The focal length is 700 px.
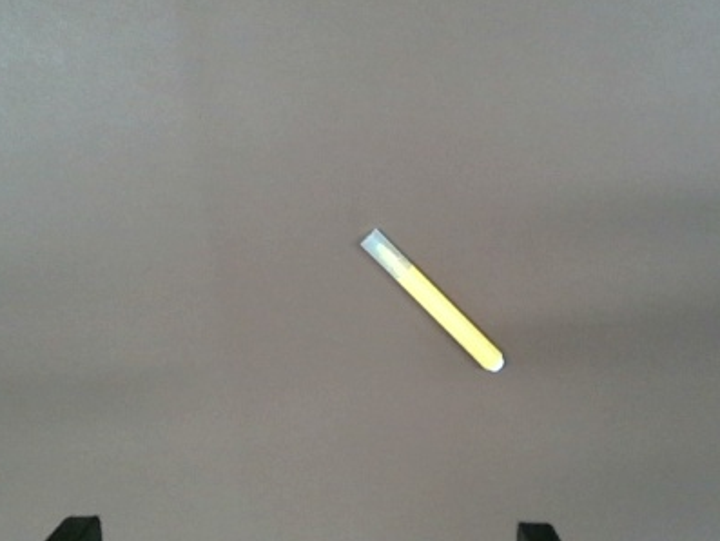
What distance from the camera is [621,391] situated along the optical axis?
0.51 meters

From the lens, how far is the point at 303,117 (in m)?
0.47

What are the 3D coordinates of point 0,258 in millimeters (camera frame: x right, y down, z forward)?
(-252, -8, 490)

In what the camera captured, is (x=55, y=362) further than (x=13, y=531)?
No

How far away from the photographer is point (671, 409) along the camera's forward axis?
20.36 inches

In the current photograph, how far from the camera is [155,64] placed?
0.46 m

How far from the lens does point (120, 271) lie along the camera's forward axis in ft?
1.61

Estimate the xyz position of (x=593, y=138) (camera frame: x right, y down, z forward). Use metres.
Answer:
(0.157, -0.088, 0.470)

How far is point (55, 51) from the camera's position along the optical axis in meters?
0.46

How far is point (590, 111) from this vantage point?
46.6 centimetres

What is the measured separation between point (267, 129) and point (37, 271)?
0.629ft

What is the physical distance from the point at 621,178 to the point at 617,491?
9.43 inches

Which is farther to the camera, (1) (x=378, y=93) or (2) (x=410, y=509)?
(2) (x=410, y=509)

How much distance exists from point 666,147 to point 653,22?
0.267 ft

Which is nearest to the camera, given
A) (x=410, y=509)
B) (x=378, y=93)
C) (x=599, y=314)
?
(x=378, y=93)

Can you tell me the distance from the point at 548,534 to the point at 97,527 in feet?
0.33

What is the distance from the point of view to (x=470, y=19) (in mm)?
452

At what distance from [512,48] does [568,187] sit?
10.0 cm

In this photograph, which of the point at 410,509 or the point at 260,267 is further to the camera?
the point at 410,509

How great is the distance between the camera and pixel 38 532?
54.3cm

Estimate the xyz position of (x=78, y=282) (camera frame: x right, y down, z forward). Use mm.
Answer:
(-198, 8, 494)

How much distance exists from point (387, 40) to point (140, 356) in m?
0.28

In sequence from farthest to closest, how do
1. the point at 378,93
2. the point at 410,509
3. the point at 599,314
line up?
the point at 410,509, the point at 599,314, the point at 378,93
